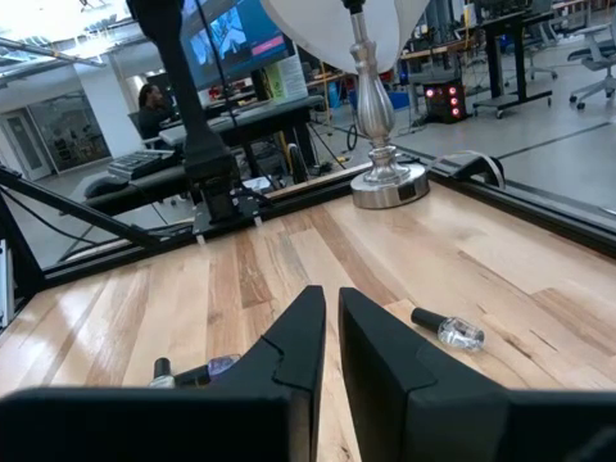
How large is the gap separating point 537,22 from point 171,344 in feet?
18.527

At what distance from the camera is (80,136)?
15.598ft

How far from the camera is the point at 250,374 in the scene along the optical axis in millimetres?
62

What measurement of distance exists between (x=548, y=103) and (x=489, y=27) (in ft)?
3.691

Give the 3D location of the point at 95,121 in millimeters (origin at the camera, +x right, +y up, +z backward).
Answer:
(-2535, 1309, -4815)

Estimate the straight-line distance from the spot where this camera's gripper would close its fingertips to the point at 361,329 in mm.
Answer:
29

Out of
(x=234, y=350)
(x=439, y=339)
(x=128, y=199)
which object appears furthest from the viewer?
(x=128, y=199)

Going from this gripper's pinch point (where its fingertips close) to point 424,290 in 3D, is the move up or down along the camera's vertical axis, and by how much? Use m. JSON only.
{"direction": "down", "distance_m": 0.043}

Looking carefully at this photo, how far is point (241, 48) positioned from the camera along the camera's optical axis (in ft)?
3.785

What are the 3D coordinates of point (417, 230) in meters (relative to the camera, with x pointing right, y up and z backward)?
(0.148, 0.001, -0.569)

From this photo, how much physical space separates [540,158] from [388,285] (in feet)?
11.305

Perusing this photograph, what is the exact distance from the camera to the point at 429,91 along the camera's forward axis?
499.1 cm

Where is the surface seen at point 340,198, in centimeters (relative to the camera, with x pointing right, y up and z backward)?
(6.0, 6.0, -77.3)

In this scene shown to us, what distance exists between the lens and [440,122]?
519.4 cm

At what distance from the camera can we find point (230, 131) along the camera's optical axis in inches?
46.46

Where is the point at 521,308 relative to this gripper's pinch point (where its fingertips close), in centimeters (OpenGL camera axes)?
(18.3, -5.0, -26.2)

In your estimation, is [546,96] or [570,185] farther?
[546,96]

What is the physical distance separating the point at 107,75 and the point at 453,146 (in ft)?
12.925

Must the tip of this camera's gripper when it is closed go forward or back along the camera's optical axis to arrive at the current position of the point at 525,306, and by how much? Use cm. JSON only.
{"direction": "forward", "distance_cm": 26.4}

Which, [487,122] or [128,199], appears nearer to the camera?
[128,199]

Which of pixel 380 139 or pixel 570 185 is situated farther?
pixel 570 185

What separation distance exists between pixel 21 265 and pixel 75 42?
4819mm

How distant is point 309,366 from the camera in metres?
0.065

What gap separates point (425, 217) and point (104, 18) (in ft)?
17.001

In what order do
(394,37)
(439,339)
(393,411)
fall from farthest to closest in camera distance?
(394,37) > (439,339) > (393,411)

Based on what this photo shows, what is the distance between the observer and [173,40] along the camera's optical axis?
2.147ft

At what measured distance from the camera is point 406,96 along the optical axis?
17.984 feet
